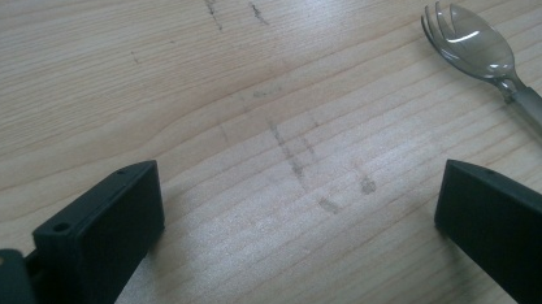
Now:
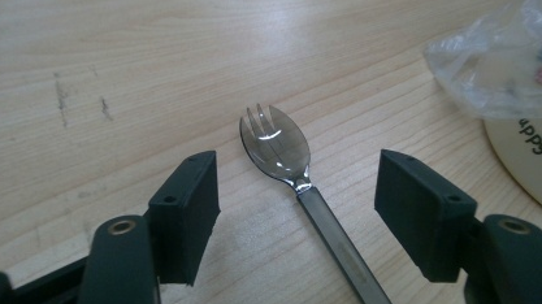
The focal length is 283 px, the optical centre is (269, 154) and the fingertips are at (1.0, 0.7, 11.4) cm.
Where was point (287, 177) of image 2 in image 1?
[491, 77]
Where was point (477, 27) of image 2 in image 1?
out of view
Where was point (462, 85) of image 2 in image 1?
out of view
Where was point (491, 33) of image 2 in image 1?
out of view
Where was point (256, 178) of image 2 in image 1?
[446, 82]
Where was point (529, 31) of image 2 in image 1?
out of view
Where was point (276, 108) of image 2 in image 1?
[461, 7]
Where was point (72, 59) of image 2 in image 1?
out of view
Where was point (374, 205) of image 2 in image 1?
out of view
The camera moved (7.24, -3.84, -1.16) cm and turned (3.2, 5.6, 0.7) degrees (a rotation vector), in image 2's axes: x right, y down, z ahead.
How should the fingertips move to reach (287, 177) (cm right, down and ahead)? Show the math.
Match in image 1: (491, 77)
Lens distortion: small
With the camera's turn undone = (491, 77) rotated by (-3.2, -5.6, -0.7) degrees = (446, 96)
Shift in x = 446 - 287 = 159 px
Pixels from centre = 446 - 269 = 177 px
Depth = (focal length · move right - pixels from centre · move ahead) / shift = (283 · 7.24 - 177 · (-1.16)) / 159 = (2048.92 - (-205.32)) / 159 = 2254.24 / 159 = 14.2 cm
Right of the camera = (x - centre x) · depth / focal length = (287 - 269) · 14.2 / 283 = 0.9 cm
Down from the camera = (y - centre y) · depth / focal length = (177 - 154) · 14.2 / 283 = 1.2 cm
Offset = (right, down, depth) - fingertips = (0.9, 1.2, 14.2) - (1.0, 0.7, 11.4) = (-0.1, 0.5, 2.8) cm
Between the fingers? no
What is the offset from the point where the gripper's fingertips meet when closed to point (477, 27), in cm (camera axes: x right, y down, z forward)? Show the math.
Match in image 1: out of view, so can't triangulate
Depth by eye ≈ 18.7 cm
Right of the camera ≈ 13.9 cm
Down from the camera ≈ -8.5 cm
Offset = (right, down, depth) - fingertips = (13.9, -8.5, 18.7) - (1.0, 0.7, 11.4) = (12.9, -9.2, 7.3) cm
Between the fingers? no
